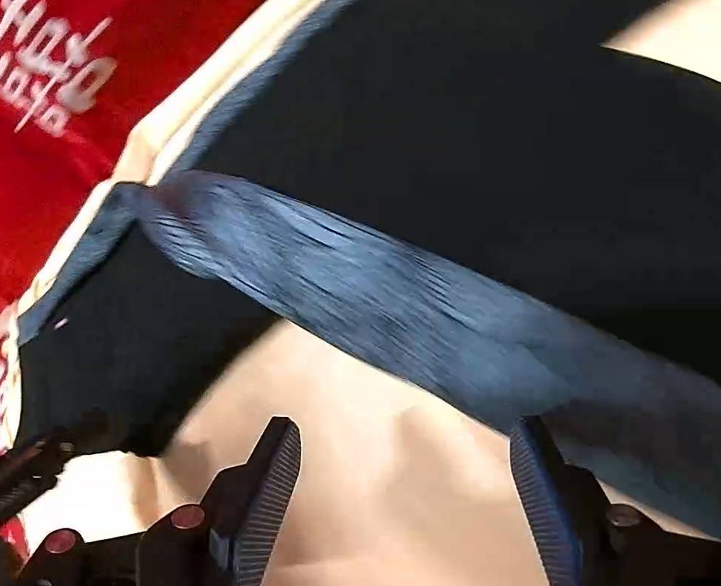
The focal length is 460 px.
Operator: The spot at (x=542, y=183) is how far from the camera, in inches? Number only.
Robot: 6.0
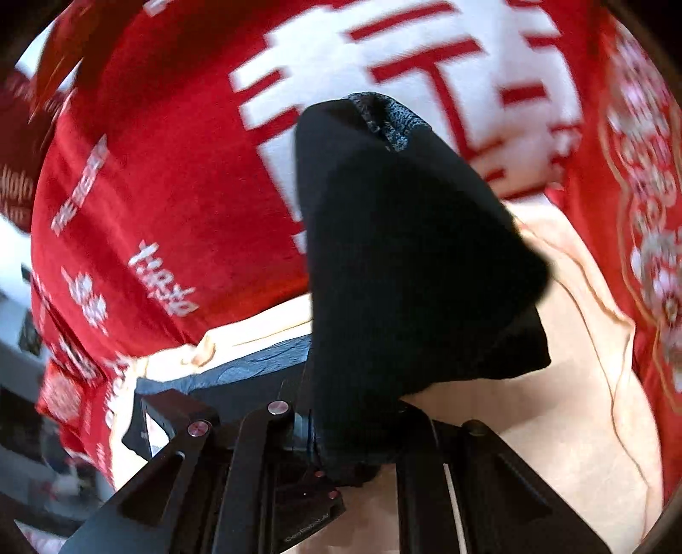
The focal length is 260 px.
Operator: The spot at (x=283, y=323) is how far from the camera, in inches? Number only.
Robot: 13.5
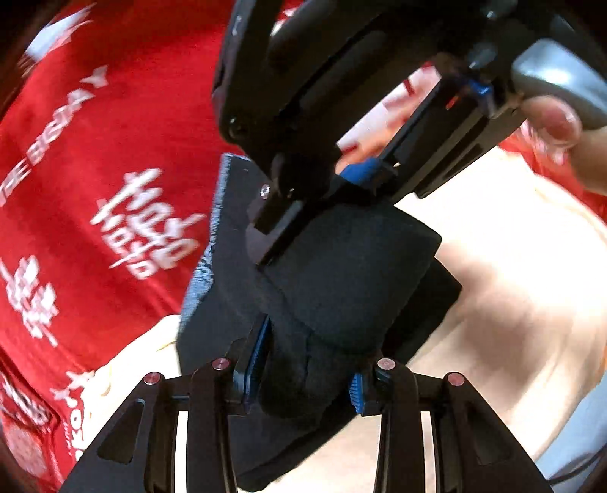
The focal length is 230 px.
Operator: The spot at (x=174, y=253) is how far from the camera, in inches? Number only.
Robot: 12.0
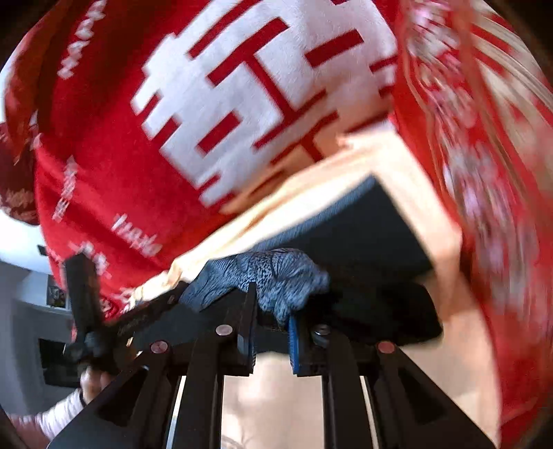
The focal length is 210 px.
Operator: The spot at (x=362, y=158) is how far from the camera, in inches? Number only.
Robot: 9.4
